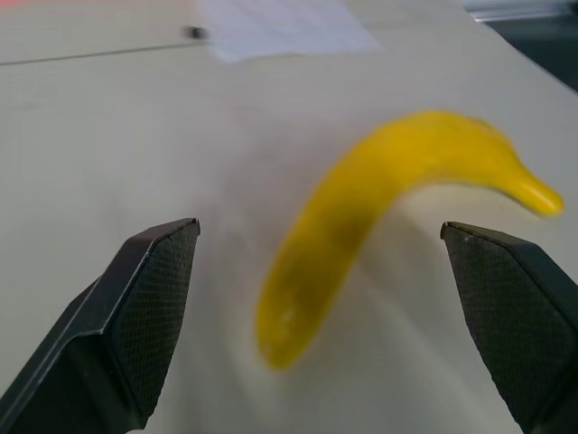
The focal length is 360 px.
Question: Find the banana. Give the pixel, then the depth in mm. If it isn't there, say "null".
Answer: x=379, y=212, 142mm

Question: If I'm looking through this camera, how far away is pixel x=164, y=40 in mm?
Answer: 234mm.

